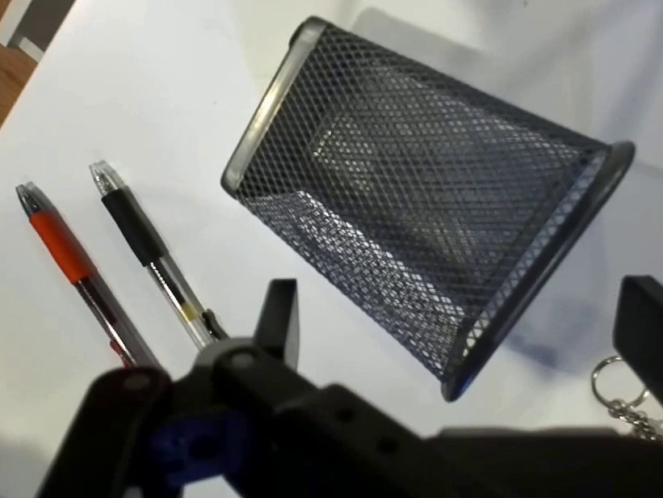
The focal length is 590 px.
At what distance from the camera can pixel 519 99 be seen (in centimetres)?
24.9

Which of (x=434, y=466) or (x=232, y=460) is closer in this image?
(x=434, y=466)

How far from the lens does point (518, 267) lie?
164 mm

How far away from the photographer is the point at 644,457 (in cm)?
9.0

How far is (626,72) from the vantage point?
0.240 m

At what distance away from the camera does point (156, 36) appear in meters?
0.270

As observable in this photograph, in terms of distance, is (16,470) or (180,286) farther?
(16,470)

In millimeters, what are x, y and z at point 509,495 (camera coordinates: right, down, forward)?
(23, 31, 75)

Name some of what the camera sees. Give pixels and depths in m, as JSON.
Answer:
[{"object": "black pen", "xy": [136, 225], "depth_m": 0.286}, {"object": "red pen", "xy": [69, 253], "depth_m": 0.294}]

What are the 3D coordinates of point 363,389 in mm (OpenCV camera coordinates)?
(16, 69, 293)

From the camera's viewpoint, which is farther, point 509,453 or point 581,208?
point 581,208

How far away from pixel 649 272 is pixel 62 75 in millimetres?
284

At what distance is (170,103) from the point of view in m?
0.276

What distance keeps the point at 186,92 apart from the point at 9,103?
3.172 ft

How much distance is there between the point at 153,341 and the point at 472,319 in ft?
0.639

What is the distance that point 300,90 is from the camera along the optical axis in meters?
0.195

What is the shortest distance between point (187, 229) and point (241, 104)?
6.6 cm

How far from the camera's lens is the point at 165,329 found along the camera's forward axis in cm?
30.4
